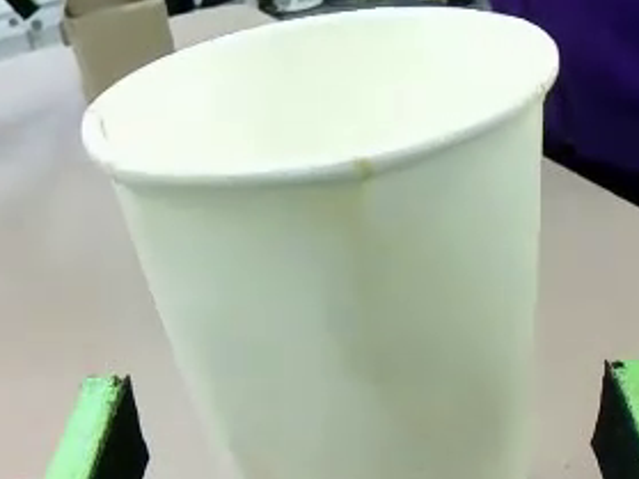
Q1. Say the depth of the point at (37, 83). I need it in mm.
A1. The point at (37, 83) sits about 875 mm away.

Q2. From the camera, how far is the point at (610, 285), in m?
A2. Approximately 0.367 m.

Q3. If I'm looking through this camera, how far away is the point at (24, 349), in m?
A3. Close to 0.392 m.

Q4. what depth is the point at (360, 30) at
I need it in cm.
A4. Approximately 19.0 cm.

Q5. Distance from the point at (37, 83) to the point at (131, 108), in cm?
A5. About 77.4 cm apart.

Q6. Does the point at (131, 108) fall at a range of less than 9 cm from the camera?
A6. No

